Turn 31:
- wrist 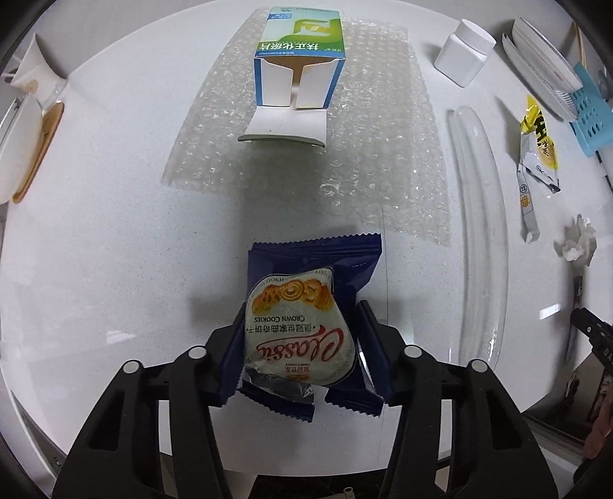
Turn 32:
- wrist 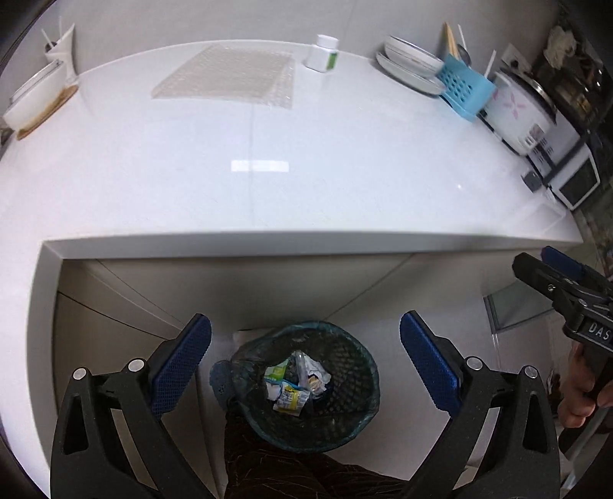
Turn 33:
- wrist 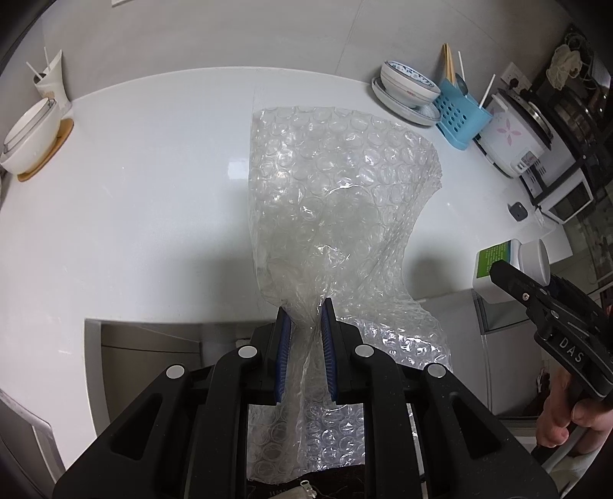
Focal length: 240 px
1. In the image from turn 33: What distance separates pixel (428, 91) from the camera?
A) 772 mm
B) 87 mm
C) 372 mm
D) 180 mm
C
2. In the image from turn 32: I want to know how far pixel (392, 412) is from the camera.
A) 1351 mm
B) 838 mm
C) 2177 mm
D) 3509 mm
B
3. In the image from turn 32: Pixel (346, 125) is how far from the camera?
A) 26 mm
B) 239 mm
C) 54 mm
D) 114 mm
B
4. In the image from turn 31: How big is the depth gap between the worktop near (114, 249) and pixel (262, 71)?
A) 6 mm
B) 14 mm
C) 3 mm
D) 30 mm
D
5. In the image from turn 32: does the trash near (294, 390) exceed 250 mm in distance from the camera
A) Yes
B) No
A
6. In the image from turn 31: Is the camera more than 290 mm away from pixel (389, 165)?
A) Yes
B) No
B
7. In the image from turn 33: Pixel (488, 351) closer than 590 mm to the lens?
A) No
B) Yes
A
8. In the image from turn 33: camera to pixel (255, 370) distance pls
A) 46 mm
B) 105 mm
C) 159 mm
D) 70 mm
D
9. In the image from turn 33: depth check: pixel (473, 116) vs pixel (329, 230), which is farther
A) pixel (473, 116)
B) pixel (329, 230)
A
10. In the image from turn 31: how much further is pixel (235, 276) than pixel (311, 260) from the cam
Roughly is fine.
25 mm
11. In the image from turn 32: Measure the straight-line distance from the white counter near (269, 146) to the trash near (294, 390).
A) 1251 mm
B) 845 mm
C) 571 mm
C
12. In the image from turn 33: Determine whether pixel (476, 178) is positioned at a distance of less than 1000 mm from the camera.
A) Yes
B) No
A
